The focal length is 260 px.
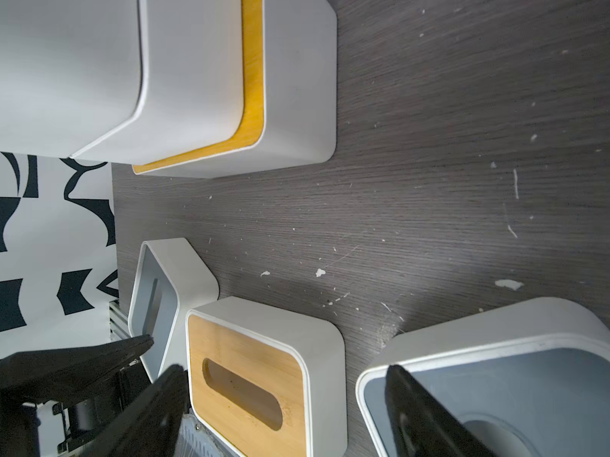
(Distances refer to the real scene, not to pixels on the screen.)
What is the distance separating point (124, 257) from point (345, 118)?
0.57 m

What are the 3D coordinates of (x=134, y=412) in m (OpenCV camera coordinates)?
(-0.047, 0.047, 0.067)

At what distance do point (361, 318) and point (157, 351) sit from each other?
29.6 centimetres

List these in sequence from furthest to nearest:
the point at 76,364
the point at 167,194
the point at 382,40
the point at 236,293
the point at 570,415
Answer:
the point at 167,194 > the point at 236,293 > the point at 382,40 > the point at 76,364 > the point at 570,415

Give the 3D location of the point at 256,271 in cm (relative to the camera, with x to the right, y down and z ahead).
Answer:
(-6.2, 4.9, 31.2)

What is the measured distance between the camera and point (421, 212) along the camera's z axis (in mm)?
196

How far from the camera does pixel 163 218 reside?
45.8 cm

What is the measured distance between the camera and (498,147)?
167 millimetres

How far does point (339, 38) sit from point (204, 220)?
0.27 metres

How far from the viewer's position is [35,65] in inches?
3.49

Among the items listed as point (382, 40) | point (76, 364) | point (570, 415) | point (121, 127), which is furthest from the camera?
point (382, 40)

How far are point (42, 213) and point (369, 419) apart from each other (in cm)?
72.1

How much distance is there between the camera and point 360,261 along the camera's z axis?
0.23m

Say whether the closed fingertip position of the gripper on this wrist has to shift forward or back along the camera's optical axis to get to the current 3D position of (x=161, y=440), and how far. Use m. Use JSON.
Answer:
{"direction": "back", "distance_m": 0.018}

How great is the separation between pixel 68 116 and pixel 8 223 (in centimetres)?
61.2

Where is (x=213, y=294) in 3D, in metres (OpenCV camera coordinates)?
(-0.127, 0.085, 0.345)

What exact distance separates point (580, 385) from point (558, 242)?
75 mm

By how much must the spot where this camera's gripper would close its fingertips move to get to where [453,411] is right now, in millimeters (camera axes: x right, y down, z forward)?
(82, 36, 41)

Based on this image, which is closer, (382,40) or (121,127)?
(121,127)

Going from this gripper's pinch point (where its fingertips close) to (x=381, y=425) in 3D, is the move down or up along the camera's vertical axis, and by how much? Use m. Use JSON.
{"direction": "down", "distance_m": 0.061}

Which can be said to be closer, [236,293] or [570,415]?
[570,415]

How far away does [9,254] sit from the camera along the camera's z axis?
1.571ft

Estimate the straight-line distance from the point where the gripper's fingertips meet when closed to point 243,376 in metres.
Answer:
0.17

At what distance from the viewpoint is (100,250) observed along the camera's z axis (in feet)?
1.98

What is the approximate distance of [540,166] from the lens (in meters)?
0.16

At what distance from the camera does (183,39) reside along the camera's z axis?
12.8 cm

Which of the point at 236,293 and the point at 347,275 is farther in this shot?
the point at 236,293
